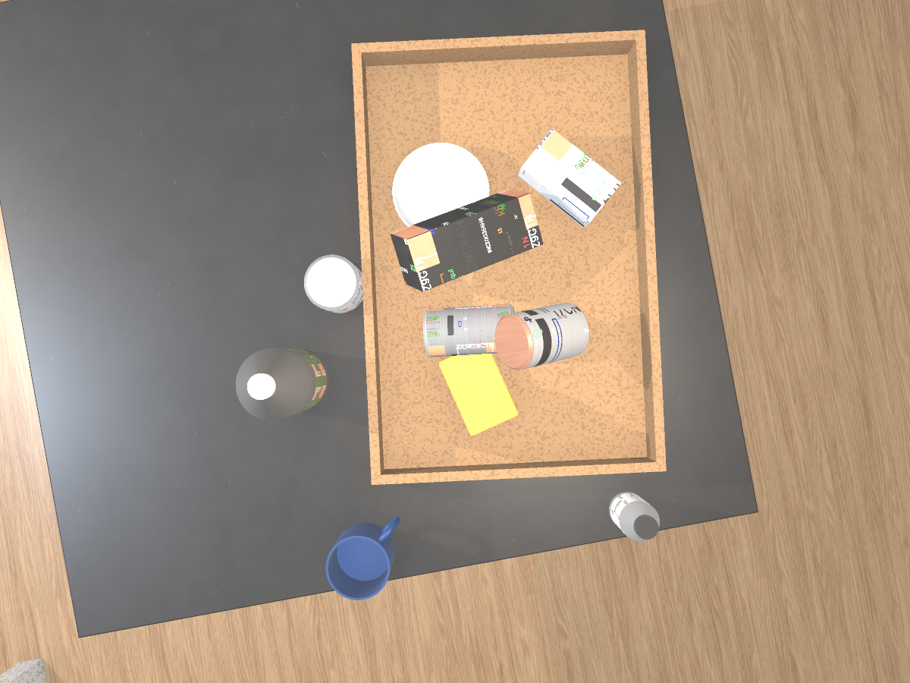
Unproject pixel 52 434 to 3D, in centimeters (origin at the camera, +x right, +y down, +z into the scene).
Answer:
(-57.3, 13.2, 155.3)

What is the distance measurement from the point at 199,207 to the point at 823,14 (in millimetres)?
1541

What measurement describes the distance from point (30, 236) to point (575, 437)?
0.827 meters

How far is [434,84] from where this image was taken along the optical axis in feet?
5.100

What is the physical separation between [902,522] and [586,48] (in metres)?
1.430

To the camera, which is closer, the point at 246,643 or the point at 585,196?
the point at 585,196

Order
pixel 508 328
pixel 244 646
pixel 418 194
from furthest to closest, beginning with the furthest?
pixel 244 646 > pixel 418 194 > pixel 508 328

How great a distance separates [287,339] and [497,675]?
115.7cm

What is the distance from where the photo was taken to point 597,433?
155.0 cm

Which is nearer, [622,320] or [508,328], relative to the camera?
[508,328]

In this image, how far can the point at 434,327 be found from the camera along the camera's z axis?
1.467 m

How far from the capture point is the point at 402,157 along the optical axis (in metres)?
1.554

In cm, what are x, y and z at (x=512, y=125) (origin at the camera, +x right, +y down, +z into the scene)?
(8.2, -30.7, 155.4)

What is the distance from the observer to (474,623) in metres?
2.386

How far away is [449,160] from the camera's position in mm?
1541

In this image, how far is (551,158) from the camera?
148.1 centimetres

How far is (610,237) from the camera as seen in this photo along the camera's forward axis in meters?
1.552
